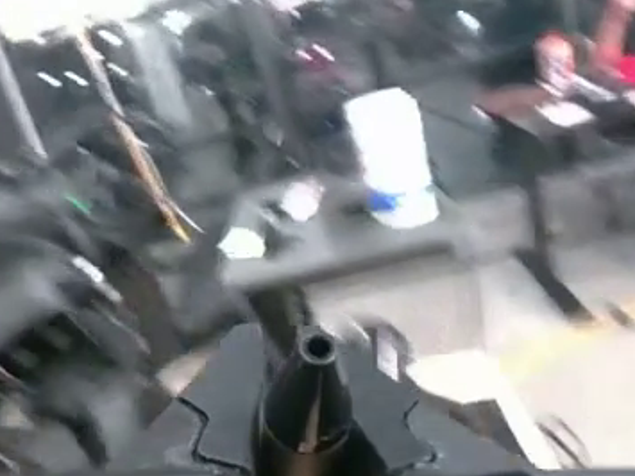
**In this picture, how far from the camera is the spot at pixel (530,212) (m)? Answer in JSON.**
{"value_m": 3.18}

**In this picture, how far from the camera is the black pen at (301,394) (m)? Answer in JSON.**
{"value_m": 0.07}

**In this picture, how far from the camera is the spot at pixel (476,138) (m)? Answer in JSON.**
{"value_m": 3.13}

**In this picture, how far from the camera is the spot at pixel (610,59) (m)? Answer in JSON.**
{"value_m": 2.86}

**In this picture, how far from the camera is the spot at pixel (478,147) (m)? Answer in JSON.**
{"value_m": 3.14}

